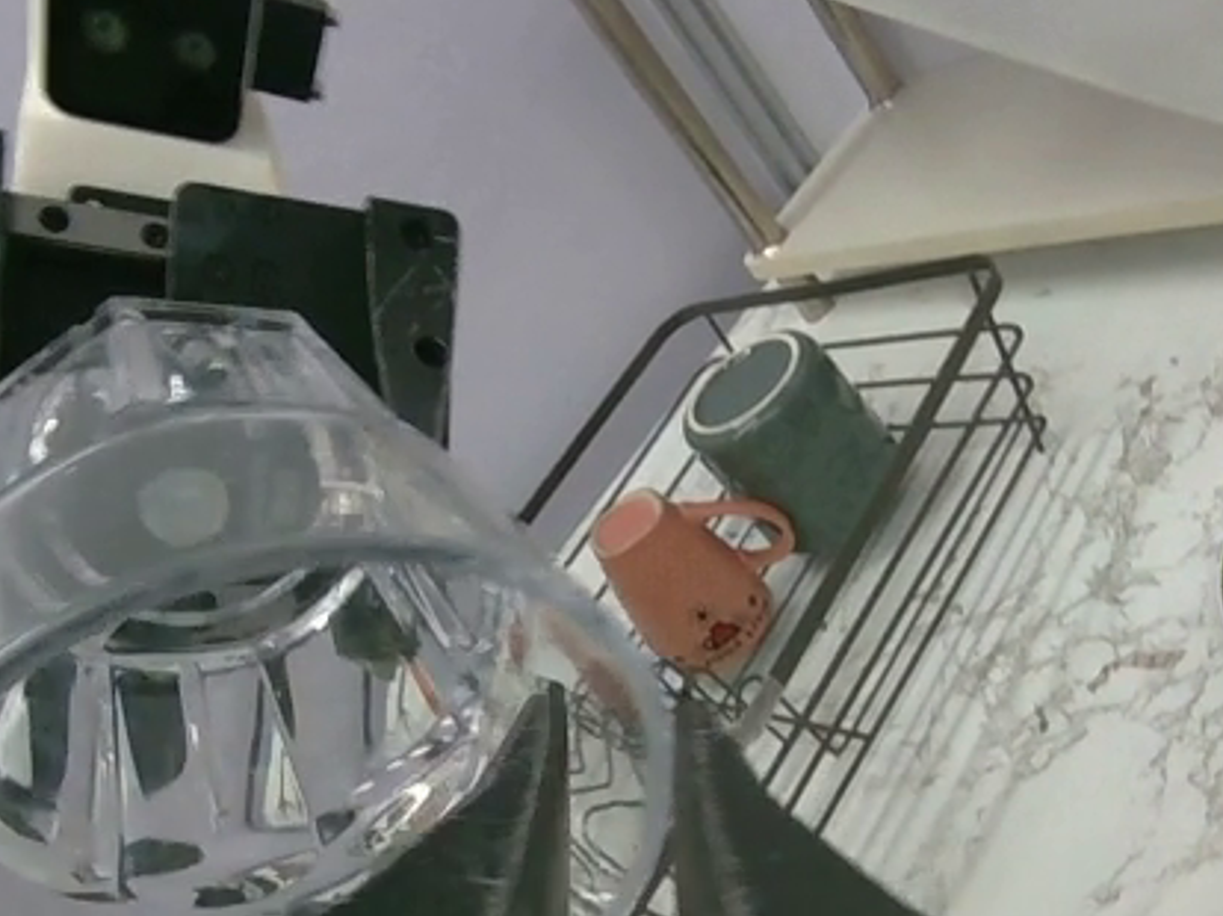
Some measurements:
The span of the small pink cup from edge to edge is 88 millimetres.
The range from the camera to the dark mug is 573 millimetres.
